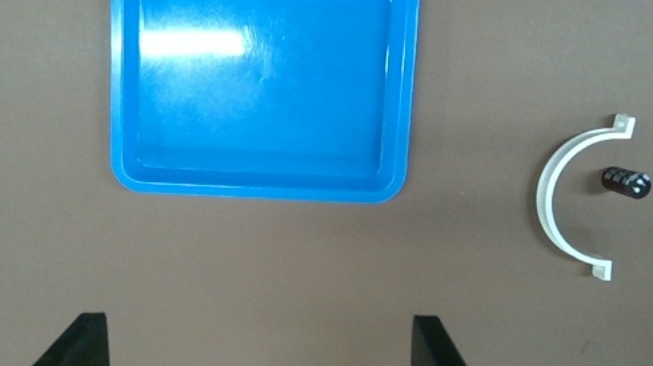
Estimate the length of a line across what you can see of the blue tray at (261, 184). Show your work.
True size ≈ 33.7 cm
Opposite edges: (111, 70), (413, 84)
Apparent size = √((413 − 111)² + (84 − 70)²) = 302 px
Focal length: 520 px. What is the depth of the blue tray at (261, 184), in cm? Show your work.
Distance = focal length × true size / apparent size = 520 × 33.7 / 302 = 58.0 cm
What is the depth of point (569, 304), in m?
0.642
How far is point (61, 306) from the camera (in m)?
0.632
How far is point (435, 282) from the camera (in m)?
0.635
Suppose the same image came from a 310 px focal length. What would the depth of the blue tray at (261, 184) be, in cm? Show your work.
Distance = focal length × true size / apparent size = 310 × 33.7 / 302 = 34.6 cm
